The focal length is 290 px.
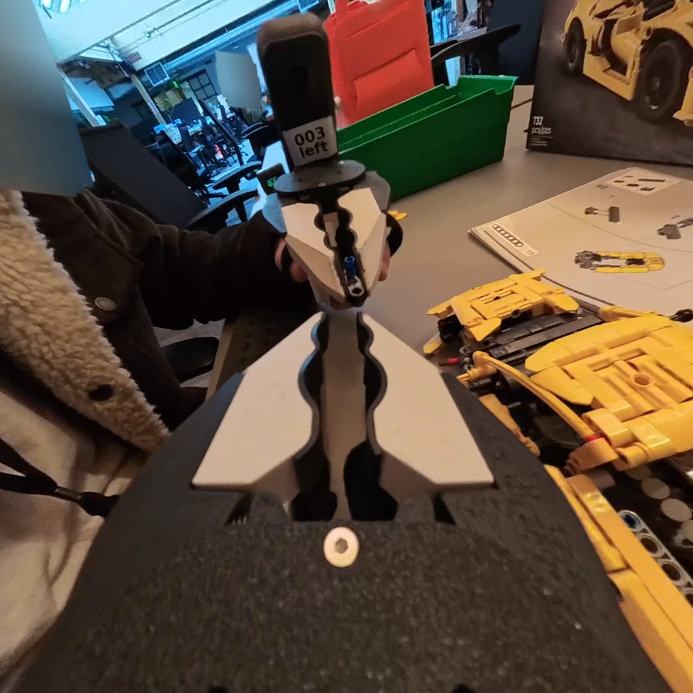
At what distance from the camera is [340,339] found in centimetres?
30.8

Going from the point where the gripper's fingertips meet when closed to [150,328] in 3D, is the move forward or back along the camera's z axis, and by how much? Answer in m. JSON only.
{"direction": "forward", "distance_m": 0.144}

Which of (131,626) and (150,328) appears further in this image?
(150,328)

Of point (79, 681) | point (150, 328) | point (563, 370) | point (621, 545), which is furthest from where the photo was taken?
point (150, 328)

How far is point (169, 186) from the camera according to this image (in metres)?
1.09

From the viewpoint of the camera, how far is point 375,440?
0.07m

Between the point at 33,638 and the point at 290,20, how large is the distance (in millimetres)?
400

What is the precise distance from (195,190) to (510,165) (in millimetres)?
4262

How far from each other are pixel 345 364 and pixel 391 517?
13.7 centimetres

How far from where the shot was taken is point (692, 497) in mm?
116

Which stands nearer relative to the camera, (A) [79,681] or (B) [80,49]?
(A) [79,681]

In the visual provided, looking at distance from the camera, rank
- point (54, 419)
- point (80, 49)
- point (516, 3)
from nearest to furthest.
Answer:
point (54, 419) < point (516, 3) < point (80, 49)

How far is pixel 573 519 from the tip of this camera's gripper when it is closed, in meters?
0.12

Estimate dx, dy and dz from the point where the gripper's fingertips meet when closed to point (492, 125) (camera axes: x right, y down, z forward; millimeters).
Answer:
(224, -321, 290)

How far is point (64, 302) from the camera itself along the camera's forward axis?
195 millimetres

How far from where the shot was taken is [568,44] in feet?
1.18

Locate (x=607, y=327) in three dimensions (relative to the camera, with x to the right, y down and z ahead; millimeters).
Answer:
(131, -9, 145)

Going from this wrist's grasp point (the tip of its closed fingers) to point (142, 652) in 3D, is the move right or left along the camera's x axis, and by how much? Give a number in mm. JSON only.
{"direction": "left", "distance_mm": 27}

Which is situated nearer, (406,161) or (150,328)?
(150,328)

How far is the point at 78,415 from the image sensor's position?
0.24m

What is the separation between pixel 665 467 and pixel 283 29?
11.93 inches

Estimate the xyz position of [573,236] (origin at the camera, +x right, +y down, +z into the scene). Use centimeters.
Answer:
(23.0, -11.2, 29.4)

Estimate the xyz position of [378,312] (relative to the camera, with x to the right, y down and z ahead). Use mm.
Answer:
(35, -37, 318)

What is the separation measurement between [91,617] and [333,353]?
0.838 feet

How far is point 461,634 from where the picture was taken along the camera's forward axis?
41 millimetres

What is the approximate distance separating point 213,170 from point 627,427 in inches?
224.08

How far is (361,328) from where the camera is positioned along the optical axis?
0.12m
